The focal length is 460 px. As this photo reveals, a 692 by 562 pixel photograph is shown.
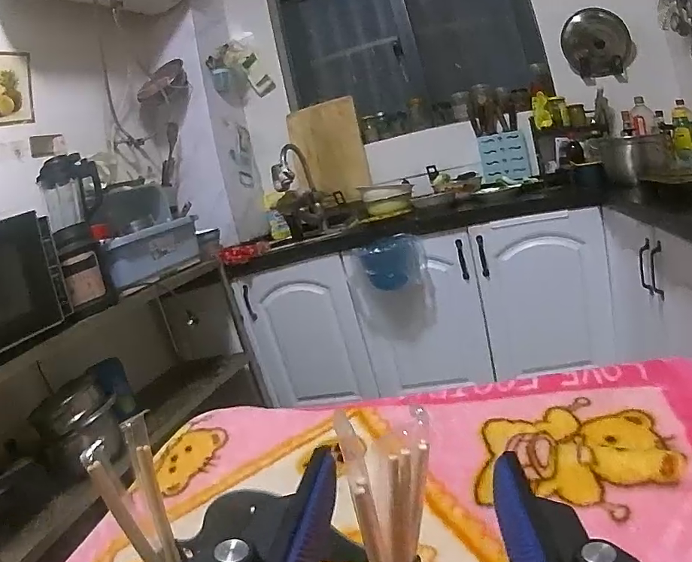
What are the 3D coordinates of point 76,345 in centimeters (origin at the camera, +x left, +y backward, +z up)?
(91.6, -135.6, -17.8)

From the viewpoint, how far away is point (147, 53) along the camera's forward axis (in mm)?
1789

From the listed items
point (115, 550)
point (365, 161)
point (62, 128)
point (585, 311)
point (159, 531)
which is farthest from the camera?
point (365, 161)

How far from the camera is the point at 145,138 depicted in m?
1.786

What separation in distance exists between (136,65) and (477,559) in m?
2.122

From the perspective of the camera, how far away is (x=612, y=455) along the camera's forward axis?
1.170 feet

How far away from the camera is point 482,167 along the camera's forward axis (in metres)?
1.767

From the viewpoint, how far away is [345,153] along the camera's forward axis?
76.16 inches

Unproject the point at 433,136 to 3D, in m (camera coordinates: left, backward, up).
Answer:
(-0.345, -1.838, 0.608)

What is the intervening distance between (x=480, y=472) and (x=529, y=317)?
1028 millimetres

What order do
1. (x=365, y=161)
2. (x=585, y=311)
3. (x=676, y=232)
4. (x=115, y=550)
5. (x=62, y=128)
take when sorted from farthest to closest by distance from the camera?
(x=365, y=161) > (x=62, y=128) > (x=585, y=311) > (x=676, y=232) > (x=115, y=550)

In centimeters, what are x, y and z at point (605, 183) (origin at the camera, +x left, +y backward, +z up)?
(-81.3, -129.4, 34.0)

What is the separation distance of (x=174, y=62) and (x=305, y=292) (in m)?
1.175

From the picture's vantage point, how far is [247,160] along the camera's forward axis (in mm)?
2044

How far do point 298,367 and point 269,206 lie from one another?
0.758 metres

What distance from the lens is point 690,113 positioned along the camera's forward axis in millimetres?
1288

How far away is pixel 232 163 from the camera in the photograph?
194.6 cm

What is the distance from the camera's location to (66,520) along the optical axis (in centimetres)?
80.0

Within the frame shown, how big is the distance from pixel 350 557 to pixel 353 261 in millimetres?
1285

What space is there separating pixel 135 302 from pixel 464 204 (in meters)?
1.041

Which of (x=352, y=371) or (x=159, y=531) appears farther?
(x=352, y=371)

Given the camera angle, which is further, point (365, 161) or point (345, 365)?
point (365, 161)
